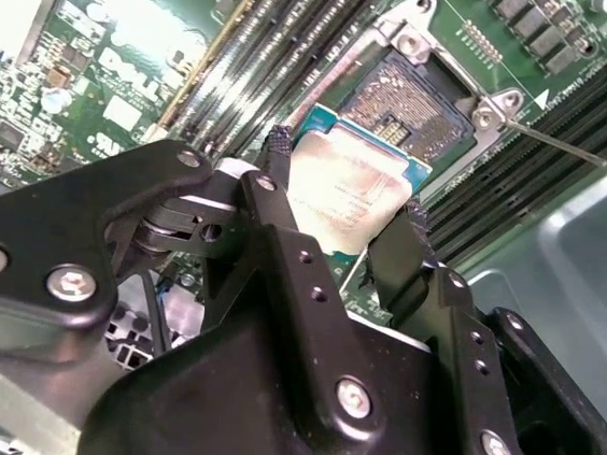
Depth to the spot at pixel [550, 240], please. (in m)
0.205 meters
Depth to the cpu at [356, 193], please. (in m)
0.143 meters
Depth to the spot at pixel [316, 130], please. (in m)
0.134 meters
